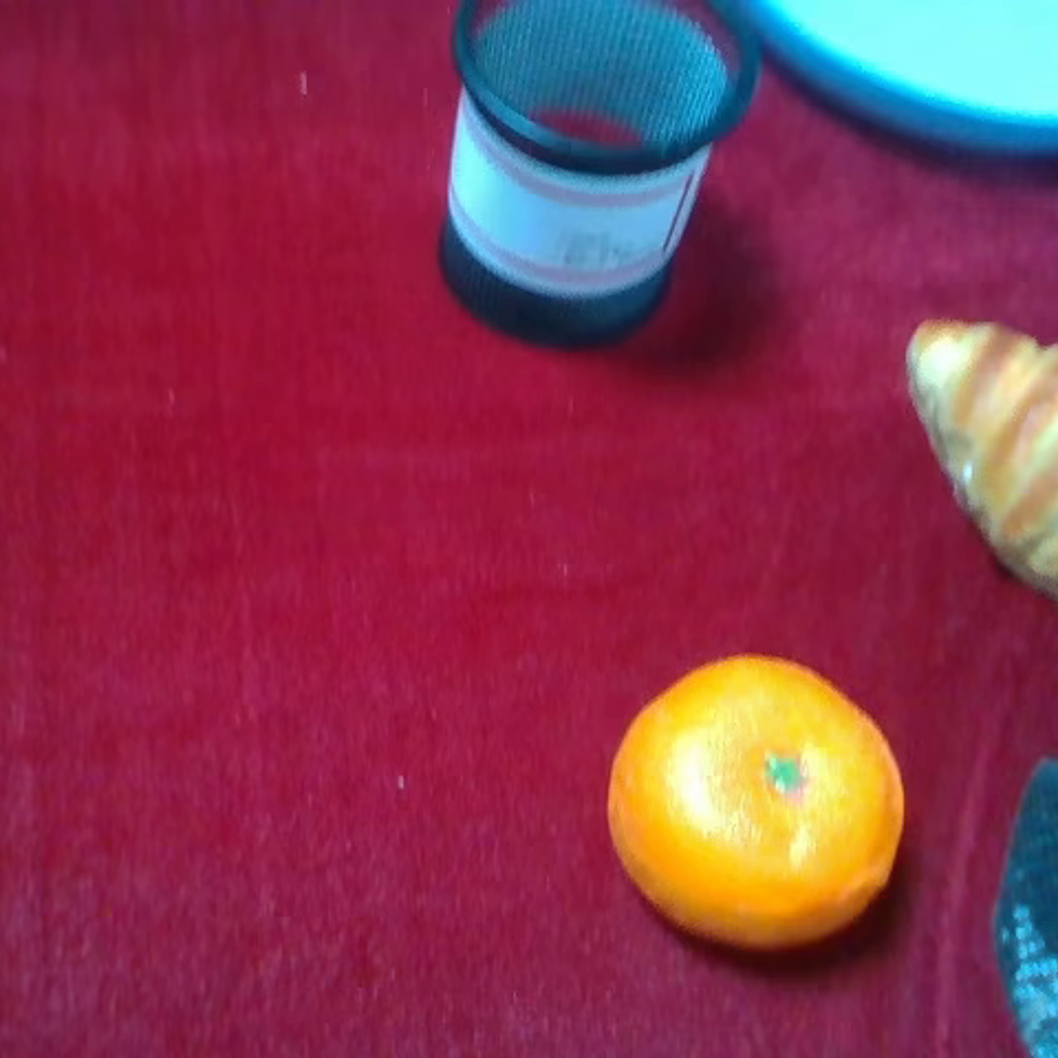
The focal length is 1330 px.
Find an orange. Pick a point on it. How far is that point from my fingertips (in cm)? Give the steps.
Where the fingertips would meet: at (443, 863), depth ≈ 12.4 cm
Orange: at (754, 783), depth ≈ 32.7 cm
Forward = object depth − fingertip depth = 32.7 − 12.4 = 20.3 cm
Right of the fingertips ≈ 8.1 cm
Down from the fingertips ≈ 3.0 cm
Total distance = √(forward² + right² + down²) = √(20.3² + 8.1² + 3.0²) = 22.1 cm
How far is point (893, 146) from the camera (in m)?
0.500
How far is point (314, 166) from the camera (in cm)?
47.6
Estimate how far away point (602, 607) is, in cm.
40.4
